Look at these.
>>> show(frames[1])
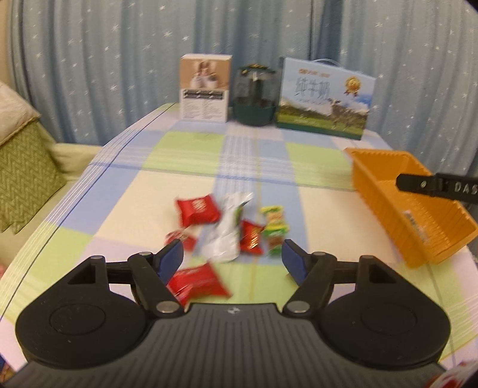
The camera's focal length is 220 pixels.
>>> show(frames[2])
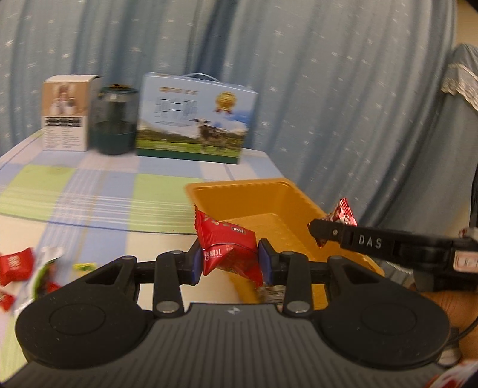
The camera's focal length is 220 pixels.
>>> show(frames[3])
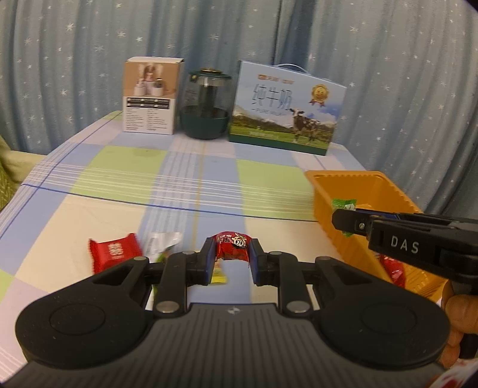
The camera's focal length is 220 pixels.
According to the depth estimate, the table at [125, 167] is 389 mm from the camera.
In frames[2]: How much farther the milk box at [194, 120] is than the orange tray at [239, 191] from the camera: 132 mm.
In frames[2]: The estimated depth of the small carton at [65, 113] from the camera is 412 mm.
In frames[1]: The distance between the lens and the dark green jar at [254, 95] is 567 mm.
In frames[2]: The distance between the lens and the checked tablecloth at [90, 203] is 339 mm.
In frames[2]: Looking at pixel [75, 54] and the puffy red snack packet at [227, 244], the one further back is pixel [75, 54].
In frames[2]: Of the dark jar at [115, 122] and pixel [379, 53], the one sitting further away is pixel [379, 53].
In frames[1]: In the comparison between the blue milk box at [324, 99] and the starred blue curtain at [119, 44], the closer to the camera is the blue milk box.
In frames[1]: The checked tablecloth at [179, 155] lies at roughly 453 mm from the camera.
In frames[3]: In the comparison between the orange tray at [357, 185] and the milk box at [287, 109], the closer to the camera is the orange tray.
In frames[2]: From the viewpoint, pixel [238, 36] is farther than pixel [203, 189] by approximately 223 mm.
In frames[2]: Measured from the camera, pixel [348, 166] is 1025 mm away.
